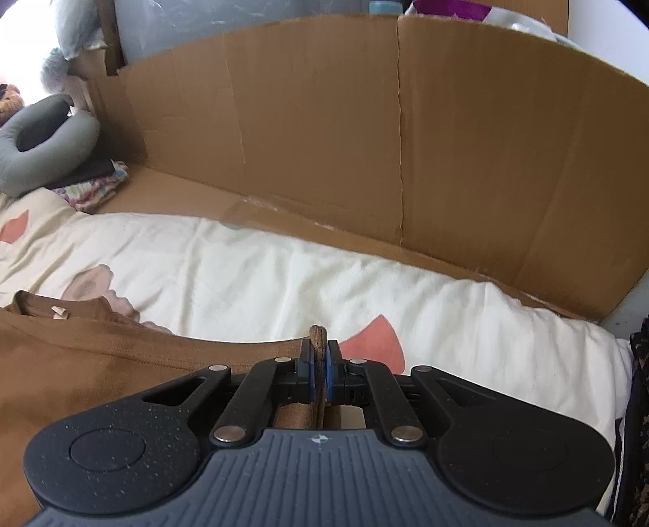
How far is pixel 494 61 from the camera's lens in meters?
0.122

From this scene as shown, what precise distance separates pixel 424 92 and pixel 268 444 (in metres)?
0.211

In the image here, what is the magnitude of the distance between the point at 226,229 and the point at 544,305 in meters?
0.332

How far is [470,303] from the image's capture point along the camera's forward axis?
0.217 metres

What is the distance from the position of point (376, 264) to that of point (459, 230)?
8.1cm

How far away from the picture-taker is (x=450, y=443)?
0.051m

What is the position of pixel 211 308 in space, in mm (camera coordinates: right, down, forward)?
(-92, 28, 240)

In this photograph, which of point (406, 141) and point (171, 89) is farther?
point (171, 89)

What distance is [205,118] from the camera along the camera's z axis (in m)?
0.348

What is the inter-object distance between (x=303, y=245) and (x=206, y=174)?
245 mm

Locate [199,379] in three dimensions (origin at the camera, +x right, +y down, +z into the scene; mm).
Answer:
(-37, 32, 82)

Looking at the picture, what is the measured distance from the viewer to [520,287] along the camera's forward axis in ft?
0.787

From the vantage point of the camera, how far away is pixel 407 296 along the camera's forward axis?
0.231 m

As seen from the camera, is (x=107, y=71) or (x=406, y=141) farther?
(x=107, y=71)

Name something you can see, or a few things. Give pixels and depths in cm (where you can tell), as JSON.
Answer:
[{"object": "brown shirt", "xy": [101, 365]}, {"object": "cream quilt", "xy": [252, 276], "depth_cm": 26.3}]

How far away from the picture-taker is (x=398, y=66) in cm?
16.5

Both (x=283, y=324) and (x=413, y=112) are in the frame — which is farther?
(x=283, y=324)

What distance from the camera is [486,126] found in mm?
161
